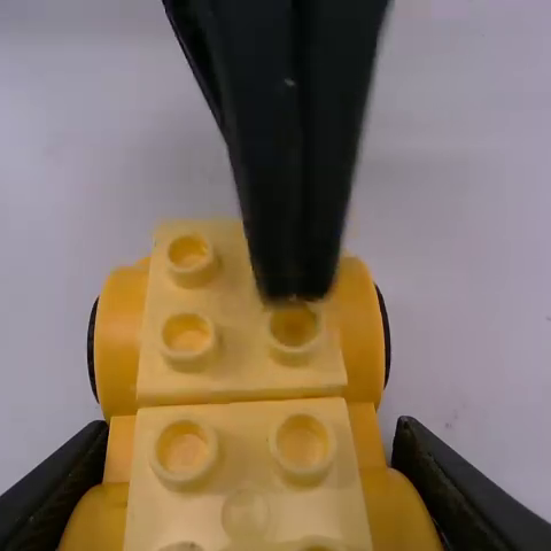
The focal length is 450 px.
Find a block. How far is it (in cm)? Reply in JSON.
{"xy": [241, 475], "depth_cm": 6.1}
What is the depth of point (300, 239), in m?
0.060
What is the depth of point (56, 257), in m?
0.139
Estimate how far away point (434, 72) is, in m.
0.196
